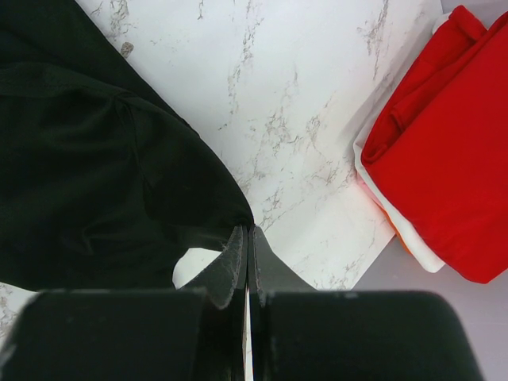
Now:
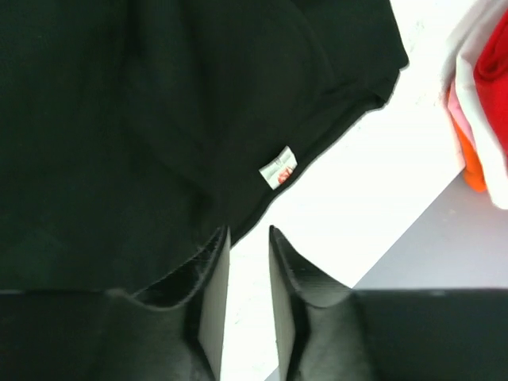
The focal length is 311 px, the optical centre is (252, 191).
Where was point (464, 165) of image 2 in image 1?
[394, 232]
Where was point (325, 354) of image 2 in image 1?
on the gripper
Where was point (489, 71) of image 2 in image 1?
[370, 155]
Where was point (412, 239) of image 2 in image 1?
hidden
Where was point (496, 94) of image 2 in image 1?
[378, 173]
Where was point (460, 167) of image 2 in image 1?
[390, 234]
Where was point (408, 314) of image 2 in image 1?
on the gripper
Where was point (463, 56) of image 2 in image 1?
[357, 144]
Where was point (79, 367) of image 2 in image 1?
on the gripper
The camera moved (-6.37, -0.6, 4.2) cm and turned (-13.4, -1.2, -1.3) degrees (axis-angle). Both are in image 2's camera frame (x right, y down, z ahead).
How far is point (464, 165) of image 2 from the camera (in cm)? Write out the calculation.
Same point in image 1: (394, 232)
Lens distortion: small
Without the rotation = (394, 232) rotated by (13.4, 1.2, 1.3) degrees = (401, 162)
Disparity in x = 401 - 464 = -63 px
Pixels from centre = 401 - 252 = 149 px
Depth = (focal length × move right - pixels from centre × move ahead) / disparity = (311 × (-6.37) - 149 × 4.2) / (-63) = (-1981.07 - 625.8) / (-63) = -2606.87 / (-63) = 41.4 cm
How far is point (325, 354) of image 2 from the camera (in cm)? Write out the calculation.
Same point in image 1: it moves with the camera, so can't triangulate
Estimated depth ≈ 5.3 cm
